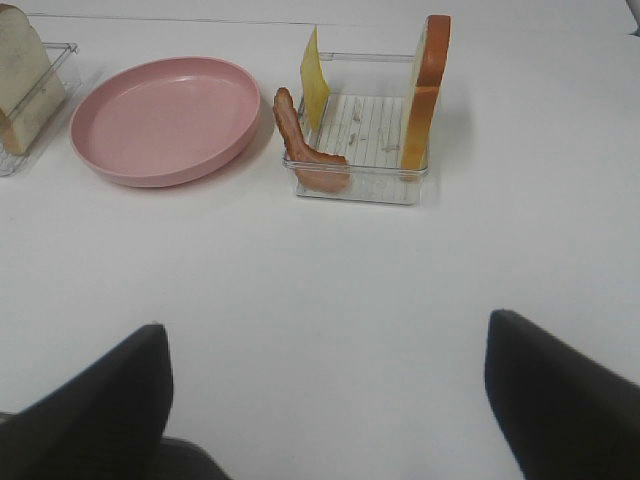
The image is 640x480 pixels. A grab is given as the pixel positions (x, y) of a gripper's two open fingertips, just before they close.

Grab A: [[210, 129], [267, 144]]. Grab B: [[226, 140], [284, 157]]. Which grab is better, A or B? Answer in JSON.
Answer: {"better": "A", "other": "blocked"}

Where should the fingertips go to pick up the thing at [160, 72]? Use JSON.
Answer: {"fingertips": [[203, 129], [277, 138]]}

